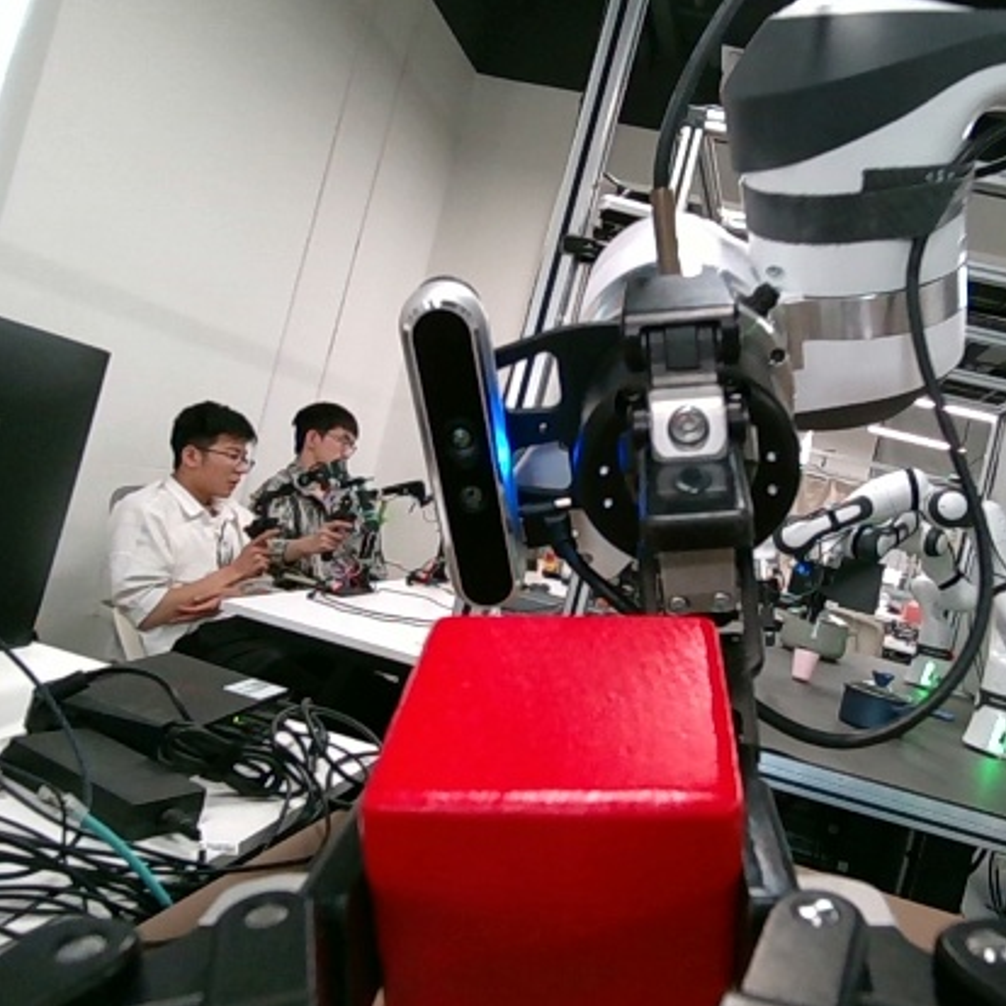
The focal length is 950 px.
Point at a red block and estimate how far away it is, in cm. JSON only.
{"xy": [550, 812], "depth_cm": 12.3}
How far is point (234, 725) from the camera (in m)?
1.02
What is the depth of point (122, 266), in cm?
300.4
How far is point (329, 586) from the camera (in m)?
2.37
